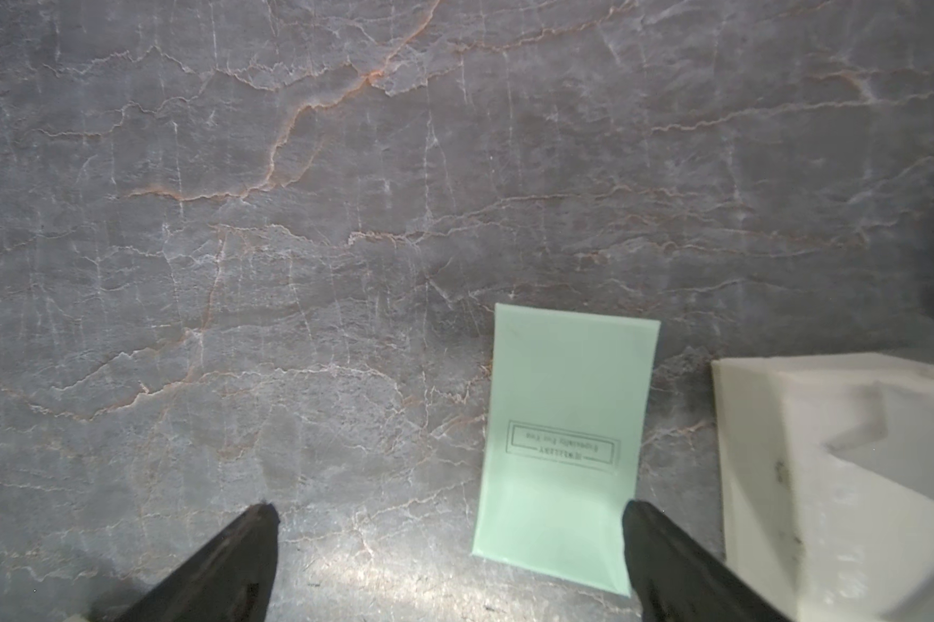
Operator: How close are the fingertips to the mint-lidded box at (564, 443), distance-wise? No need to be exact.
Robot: Approximately 4 centimetres.
